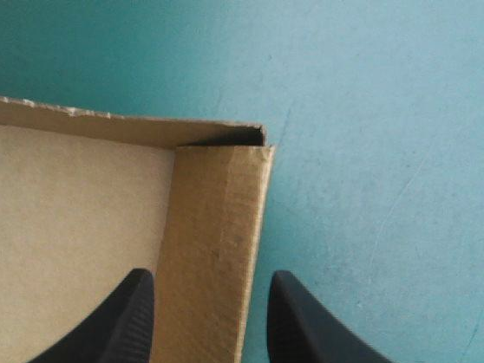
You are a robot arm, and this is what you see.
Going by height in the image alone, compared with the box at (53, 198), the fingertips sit lower.
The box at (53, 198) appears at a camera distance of 28.4 centimeters.
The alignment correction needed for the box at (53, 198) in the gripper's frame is 10.2 centimeters to the left and 3.4 centimeters down.
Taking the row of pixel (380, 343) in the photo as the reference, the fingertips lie above it.
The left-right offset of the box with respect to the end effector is 10.2 centimeters to the left.
